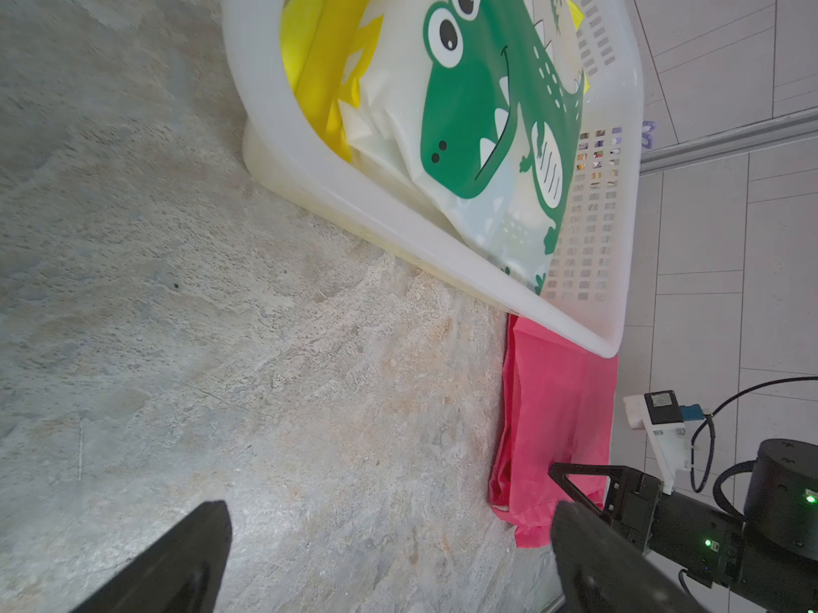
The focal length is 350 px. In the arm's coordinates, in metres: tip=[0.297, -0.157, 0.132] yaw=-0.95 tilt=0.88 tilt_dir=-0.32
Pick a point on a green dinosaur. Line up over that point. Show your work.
Green dinosaur: pixel (495, 77)
Spot straight below the gripper: (233, 415)
Error right in the picture ~ 0.105 m
Error up in the picture ~ 0.169 m
Picture right, in the arm's axes = (cos(yaw), sin(yaw)) = (cos(-0.95), sin(-0.95)) = (0.582, -0.813)
Picture up, in the arm's axes = (-sin(yaw), cos(yaw)) = (0.813, 0.582)
Move = error right * picture right + error up * picture up = 0.105 * (0.582, -0.813) + 0.169 * (0.813, 0.582) = (0.199, 0.013) m
Target = tip + move = (0.297, -0.157) + (0.199, 0.013) = (0.496, -0.144) m
Length of the move = sqrt(0.199**2 + 0.013**2) = 0.199 m
Lined up before moving (within 0.02 m)? 0.199 >= 0.02, so no
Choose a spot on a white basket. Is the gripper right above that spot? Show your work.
White basket: pixel (290, 161)
Spot straight below the gripper: (233, 415)
Error right in the picture ~ -0.022 m (measured parallel to the ground, though from here the point appears right of the landing spot)
Error up in the picture ~ 0.087 m
Picture right, in the arm's axes = (cos(yaw), sin(yaw)) = (cos(-0.95), sin(-0.95)) = (0.582, -0.813)
Picture up, in the arm's axes = (-sin(yaw), cos(yaw)) = (0.813, 0.582)
Move = error right * picture right + error up * picture up = -0.022 * (0.582, -0.813) + 0.087 * (0.813, 0.582) = (0.058, 0.069) m
Target = tip + move = (0.297, -0.157) + (0.058, 0.069) = (0.355, -0.088) m
Length of the move = sqrt(0.058**2 + 0.069**2) = 0.090 m
Lined up (within 0.02 m)? 0.090 >= 0.02, so no
